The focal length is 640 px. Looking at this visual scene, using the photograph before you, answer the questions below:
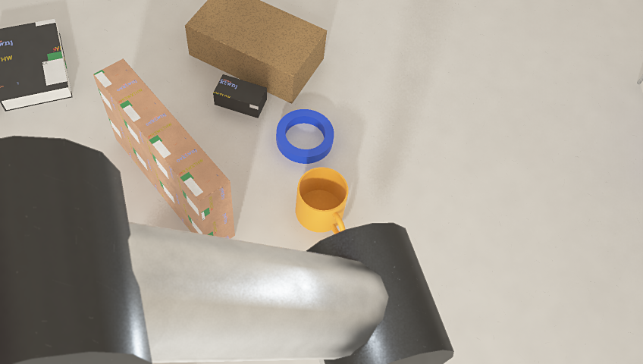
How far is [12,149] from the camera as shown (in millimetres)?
291

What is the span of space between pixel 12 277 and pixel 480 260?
97.0 centimetres

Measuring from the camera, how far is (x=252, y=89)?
1.236 meters

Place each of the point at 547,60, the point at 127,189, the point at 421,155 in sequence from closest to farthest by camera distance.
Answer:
the point at 127,189 < the point at 421,155 < the point at 547,60

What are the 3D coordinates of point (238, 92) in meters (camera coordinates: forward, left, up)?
(1.229, 0.159, 0.171)

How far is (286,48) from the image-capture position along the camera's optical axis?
4.042 feet

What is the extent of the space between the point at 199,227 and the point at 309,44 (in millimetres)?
432

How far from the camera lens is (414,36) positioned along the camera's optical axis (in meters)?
1.391

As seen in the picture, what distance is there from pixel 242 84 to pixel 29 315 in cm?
101.5

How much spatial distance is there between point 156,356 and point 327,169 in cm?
78.9

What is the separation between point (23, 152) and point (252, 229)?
845 millimetres

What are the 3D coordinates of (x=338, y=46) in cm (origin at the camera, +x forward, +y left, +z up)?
(136.0, -3.6, 28.7)

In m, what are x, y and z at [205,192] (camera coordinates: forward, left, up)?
(0.945, 0.171, -0.015)

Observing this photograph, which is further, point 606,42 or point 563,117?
point 606,42

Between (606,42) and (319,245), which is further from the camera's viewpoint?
(606,42)

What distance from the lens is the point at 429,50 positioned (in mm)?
1375

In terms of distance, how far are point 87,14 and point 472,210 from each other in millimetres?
887

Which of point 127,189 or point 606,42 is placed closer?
point 127,189

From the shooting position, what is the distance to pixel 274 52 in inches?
48.22

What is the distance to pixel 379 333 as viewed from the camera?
45.8cm

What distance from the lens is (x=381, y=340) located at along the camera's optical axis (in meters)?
0.456

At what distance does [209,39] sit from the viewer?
4.060 ft

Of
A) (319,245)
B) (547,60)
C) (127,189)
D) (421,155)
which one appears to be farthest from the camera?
(547,60)
